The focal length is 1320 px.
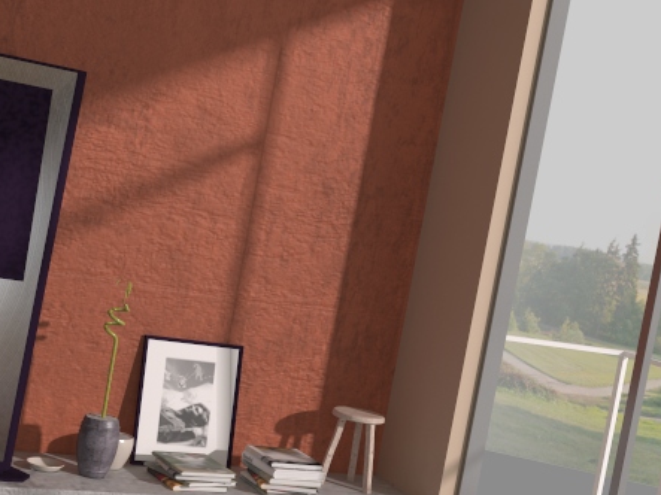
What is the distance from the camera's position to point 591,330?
22270 mm

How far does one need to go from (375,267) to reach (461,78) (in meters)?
0.97

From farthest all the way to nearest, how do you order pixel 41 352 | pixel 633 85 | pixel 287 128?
pixel 633 85
pixel 287 128
pixel 41 352

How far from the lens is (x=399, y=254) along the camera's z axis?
6241 millimetres

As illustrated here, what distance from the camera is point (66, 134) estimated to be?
510 centimetres

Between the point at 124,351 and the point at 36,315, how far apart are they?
0.69 meters

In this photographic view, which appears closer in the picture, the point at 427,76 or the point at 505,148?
the point at 505,148

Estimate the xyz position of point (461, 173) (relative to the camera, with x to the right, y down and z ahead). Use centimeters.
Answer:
(60, -34, 603)

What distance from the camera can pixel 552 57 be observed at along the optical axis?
5762 mm

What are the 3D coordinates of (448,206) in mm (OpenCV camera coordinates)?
(545, -189, 6090)

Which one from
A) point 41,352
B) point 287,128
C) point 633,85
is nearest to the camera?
point 41,352

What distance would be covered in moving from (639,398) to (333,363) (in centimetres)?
167

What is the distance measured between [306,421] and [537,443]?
1694cm

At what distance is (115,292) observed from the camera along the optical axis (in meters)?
5.67

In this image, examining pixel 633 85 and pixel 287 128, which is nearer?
pixel 287 128

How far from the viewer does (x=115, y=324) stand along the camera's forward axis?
5.36 m

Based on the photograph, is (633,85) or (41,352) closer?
(41,352)

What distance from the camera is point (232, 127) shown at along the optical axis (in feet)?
19.0

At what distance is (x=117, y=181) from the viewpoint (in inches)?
221

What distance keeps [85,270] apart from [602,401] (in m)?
17.7

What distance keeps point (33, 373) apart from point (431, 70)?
228cm

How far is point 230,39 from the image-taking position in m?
5.75

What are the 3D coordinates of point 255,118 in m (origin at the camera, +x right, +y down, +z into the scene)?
(-0.33, -0.57, 5.85)
